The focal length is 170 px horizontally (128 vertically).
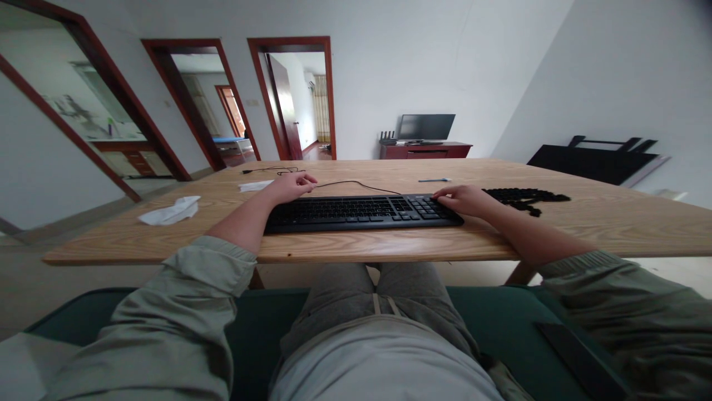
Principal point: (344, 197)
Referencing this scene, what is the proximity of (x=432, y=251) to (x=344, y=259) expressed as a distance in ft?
0.48

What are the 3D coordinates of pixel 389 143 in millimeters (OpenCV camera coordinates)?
(613, -969, 2330)

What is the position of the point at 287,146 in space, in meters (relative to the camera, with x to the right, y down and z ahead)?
(-0.952, -1.120, 2.843)

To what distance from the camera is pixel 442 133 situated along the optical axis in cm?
239.8

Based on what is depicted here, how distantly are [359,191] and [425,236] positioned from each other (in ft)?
0.83

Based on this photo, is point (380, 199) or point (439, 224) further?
point (380, 199)

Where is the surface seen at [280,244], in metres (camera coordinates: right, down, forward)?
(-0.115, 0.109, 0.305)

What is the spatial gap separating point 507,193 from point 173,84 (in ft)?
11.08

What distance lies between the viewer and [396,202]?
0.42 meters

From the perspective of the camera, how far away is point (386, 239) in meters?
0.32

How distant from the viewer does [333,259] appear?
11.02 inches

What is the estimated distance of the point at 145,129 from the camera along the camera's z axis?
6.579 feet

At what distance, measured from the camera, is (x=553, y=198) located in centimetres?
45.3

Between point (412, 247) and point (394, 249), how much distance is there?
0.104ft

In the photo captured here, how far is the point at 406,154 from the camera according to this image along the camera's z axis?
7.530 feet

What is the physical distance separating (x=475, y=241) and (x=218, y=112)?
24.221 feet

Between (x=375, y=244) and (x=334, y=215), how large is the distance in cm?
11.7

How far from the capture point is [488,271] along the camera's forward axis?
3.172 feet

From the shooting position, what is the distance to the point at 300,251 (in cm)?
29.0
